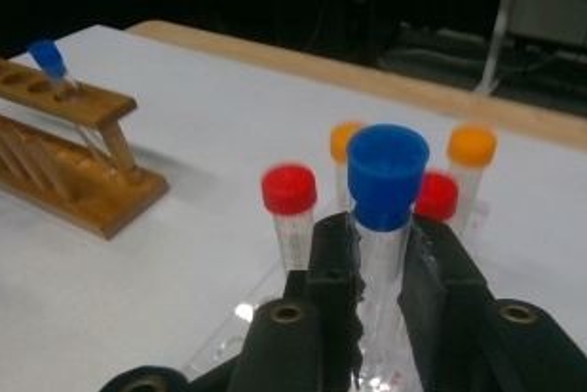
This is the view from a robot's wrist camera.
In this photo, the way the red cap at pixel (289, 181) must go, left or right, to reach the blue cap at pixel (390, 153) is right.
To be in the horizontal centre of the wrist-camera image, the wooden rack at pixel (84, 181) would need to be nudged to the right.
the blue cap at pixel (390, 153) is the destination; in depth from the camera, the red cap at pixel (289, 181) goes closer
the depth move for the wooden rack at pixel (84, 181) to reach the red cap at pixel (289, 181), relative to the camera, is closer
